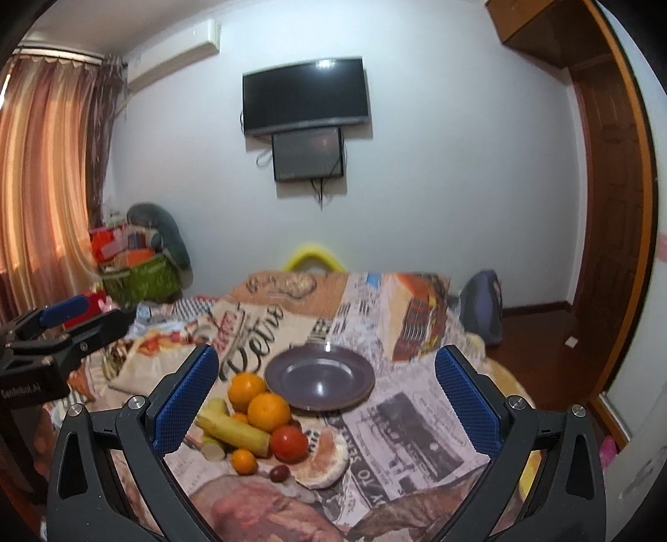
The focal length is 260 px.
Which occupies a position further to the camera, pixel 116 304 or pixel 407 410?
pixel 116 304

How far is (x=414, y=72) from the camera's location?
1.123 meters

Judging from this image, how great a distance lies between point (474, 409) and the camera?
0.075 metres

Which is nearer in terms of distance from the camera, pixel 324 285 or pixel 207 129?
pixel 324 285

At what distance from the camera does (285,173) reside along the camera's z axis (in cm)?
134.5

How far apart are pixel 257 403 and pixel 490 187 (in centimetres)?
165.3

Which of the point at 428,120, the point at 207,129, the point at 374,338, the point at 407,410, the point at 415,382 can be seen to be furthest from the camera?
the point at 207,129

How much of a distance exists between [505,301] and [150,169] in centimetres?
276.6

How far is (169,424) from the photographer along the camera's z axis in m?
0.066

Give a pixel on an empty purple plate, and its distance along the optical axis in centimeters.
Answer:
(320, 377), 44.1 centimeters

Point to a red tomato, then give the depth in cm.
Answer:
[289,443], 27.2 cm

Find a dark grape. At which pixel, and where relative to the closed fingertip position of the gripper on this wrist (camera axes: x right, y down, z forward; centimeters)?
(279,472), offset (-5.6, 20.0, 11.3)

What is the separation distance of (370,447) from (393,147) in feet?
4.710

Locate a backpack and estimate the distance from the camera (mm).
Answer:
(484,304), 1279 mm

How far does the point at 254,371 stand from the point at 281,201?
119.8 centimetres

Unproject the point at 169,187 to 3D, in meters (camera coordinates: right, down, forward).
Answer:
(-1.097, -0.627, 1.500)

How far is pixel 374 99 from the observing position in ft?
4.007

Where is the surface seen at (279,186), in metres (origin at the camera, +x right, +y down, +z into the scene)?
(-0.275, -0.530, 1.451)

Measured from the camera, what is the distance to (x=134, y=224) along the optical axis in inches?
56.69

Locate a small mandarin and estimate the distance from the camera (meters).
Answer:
[244,462], 0.245 meters

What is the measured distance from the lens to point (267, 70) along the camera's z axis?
3.760ft

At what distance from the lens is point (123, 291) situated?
1271mm
